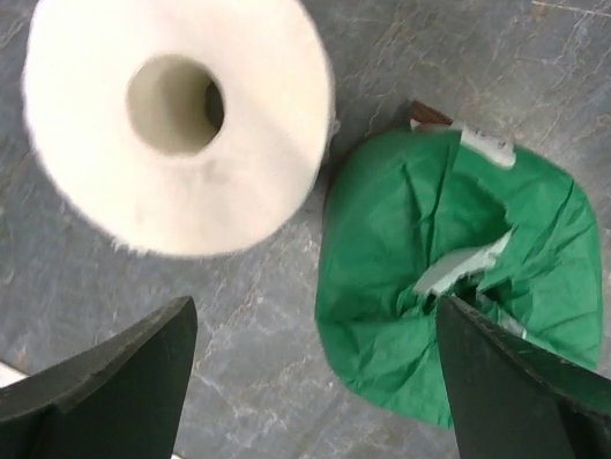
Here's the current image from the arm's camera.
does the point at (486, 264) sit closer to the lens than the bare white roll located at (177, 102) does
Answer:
yes
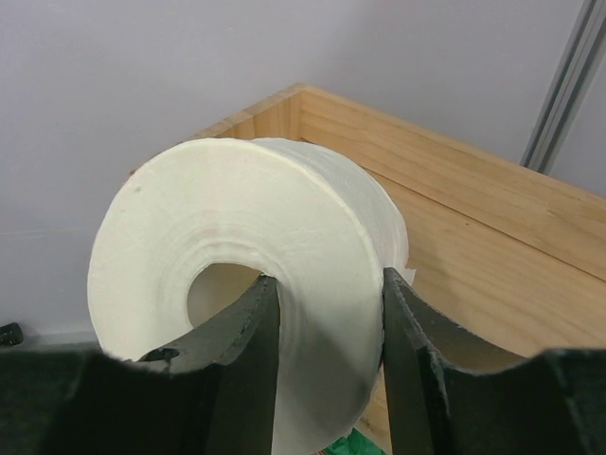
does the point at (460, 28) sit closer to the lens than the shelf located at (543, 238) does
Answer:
no
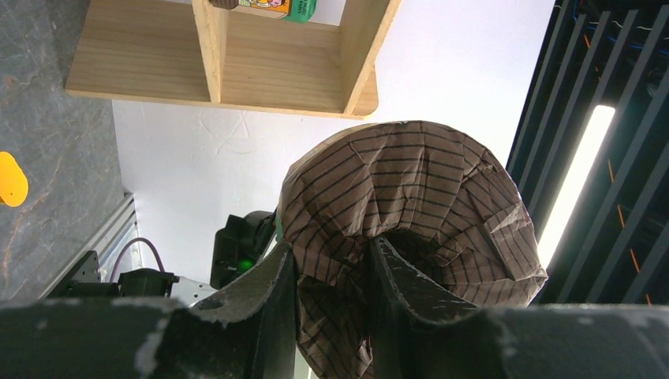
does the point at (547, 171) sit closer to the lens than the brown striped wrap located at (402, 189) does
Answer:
no
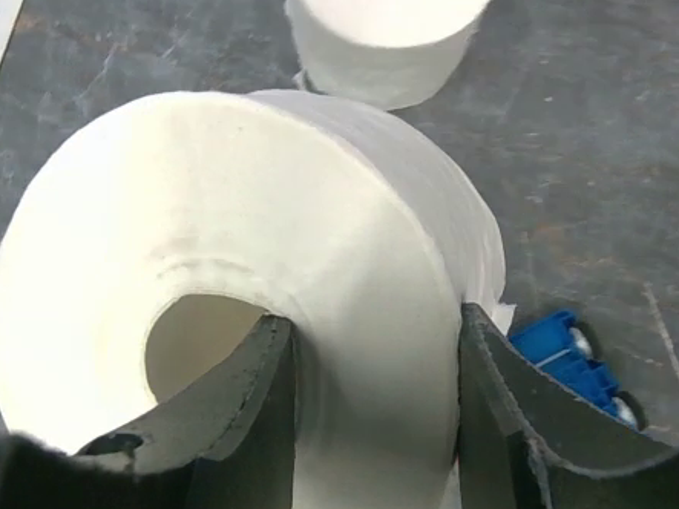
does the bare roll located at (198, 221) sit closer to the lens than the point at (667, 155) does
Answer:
yes
